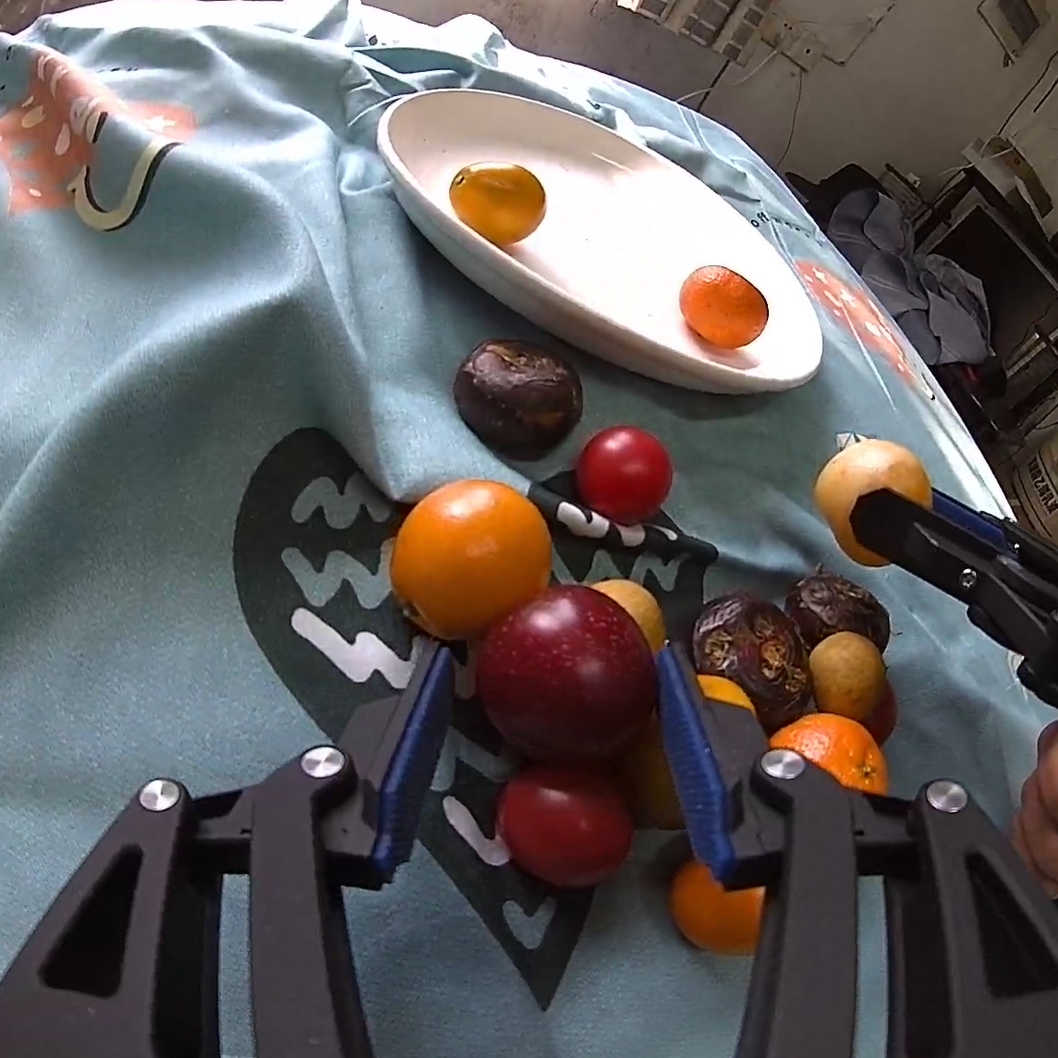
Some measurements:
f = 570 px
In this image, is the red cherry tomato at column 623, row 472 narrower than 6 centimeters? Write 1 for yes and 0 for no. 1
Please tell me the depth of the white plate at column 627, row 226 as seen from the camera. 30.6 centimeters
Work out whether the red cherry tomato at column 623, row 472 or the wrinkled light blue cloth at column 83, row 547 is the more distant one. the red cherry tomato
